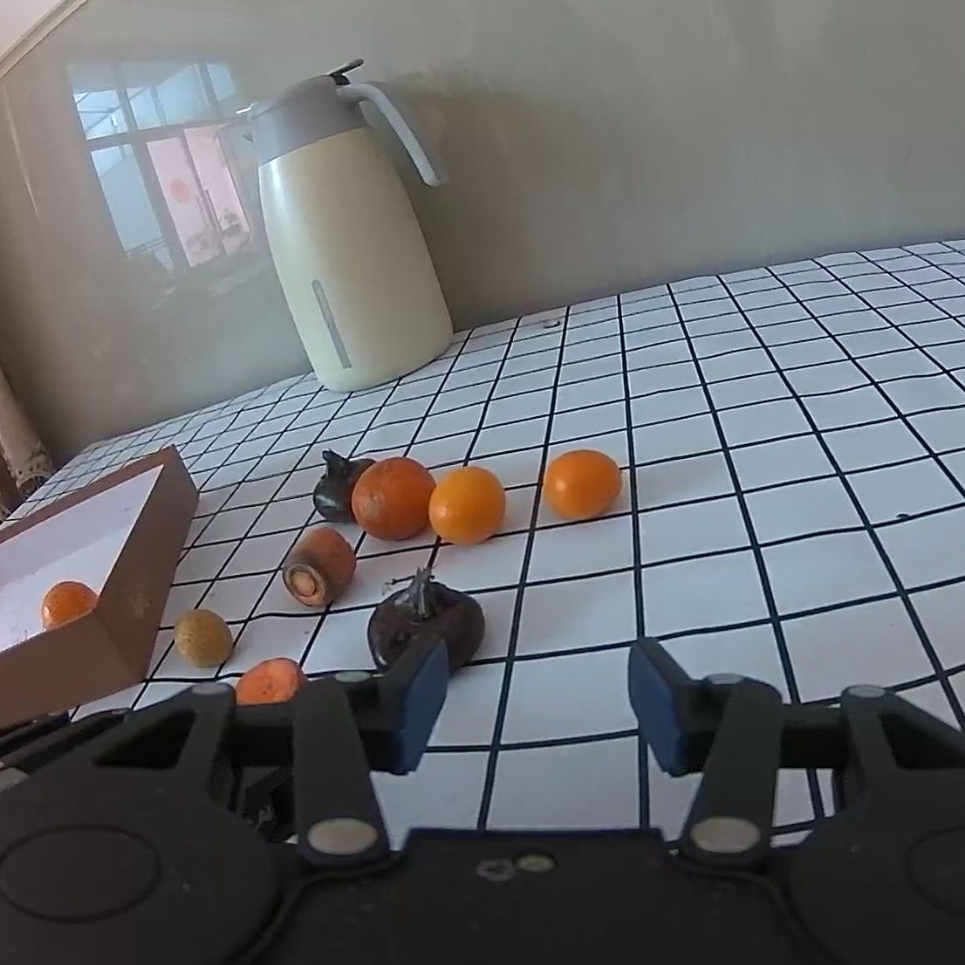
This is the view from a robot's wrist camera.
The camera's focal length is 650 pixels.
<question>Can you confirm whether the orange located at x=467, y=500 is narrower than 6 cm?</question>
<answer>yes</answer>
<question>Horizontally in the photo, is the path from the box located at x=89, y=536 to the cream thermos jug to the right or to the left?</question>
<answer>right</answer>
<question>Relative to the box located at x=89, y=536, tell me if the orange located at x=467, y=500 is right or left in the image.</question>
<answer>right</answer>
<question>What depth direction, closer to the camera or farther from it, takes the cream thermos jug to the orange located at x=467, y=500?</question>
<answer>closer</answer>
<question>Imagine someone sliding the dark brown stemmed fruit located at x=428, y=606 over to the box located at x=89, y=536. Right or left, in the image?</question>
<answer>left</answer>
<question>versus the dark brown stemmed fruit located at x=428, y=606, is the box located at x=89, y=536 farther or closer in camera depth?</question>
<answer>farther</answer>
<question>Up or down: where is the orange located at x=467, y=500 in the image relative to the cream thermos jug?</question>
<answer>down</answer>
